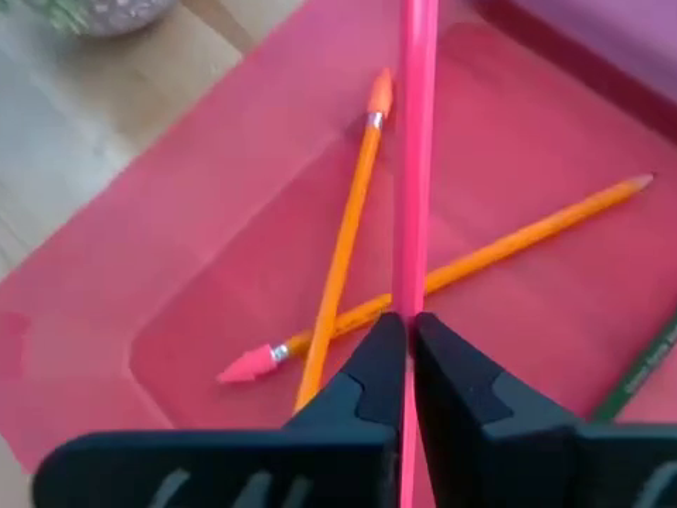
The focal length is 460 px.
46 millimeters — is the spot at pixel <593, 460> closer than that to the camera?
Yep
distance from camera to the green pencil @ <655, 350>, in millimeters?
Approximately 168 millimeters
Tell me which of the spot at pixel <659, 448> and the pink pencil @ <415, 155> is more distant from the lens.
The pink pencil @ <415, 155>
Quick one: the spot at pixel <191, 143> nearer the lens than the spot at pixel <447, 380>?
Nope
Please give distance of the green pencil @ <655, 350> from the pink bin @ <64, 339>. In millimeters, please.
Approximately 250 millimeters
